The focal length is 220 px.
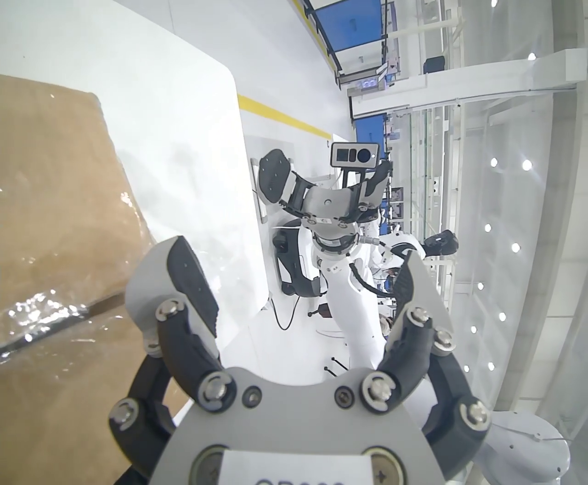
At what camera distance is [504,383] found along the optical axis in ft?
15.611

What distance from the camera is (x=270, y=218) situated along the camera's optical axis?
1.929 meters

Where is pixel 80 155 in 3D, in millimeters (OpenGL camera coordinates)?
(-123, 49, -115)

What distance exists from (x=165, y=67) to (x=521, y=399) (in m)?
7.545

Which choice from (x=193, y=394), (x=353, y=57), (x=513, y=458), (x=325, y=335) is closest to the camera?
(x=193, y=394)

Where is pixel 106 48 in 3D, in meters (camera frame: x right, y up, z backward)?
(-0.251, 0.253, -0.257)

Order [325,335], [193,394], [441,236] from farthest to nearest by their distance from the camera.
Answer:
[325,335], [441,236], [193,394]

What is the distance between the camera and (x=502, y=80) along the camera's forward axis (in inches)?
138.24

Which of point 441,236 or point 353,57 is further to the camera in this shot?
point 353,57

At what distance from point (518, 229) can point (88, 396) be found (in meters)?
6.461

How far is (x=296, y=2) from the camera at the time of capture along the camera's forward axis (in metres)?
2.482

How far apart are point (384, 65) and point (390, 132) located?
5.614 feet

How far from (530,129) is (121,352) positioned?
635.3 centimetres

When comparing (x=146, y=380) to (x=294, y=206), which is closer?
(x=146, y=380)

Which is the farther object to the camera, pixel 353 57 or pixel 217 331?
pixel 353 57

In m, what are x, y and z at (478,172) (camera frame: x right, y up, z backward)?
(4.389, 1.709, -5.166)

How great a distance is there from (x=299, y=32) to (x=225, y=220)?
3362 millimetres

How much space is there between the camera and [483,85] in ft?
12.371

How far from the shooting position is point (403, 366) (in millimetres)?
64

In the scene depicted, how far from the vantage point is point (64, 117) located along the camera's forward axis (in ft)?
0.352

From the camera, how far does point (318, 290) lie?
80.67 inches

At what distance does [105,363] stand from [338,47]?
16.288ft

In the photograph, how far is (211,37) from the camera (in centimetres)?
130.0
